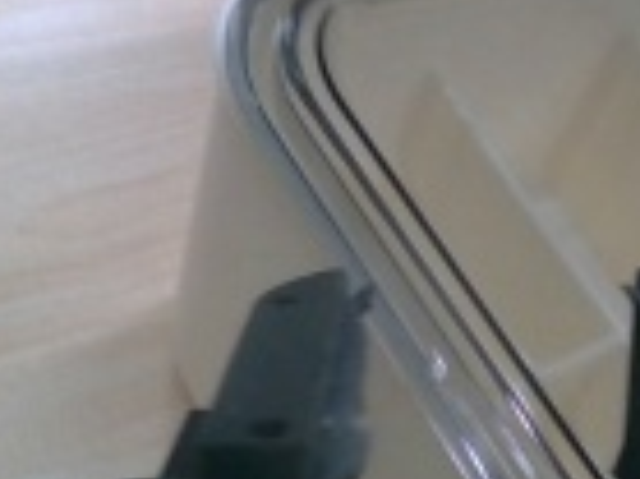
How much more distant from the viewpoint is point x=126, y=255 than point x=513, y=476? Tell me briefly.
by 10.0cm

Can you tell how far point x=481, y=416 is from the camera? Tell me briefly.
Point x=481, y=416 sits about 11.1cm away.

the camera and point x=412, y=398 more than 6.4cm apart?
yes

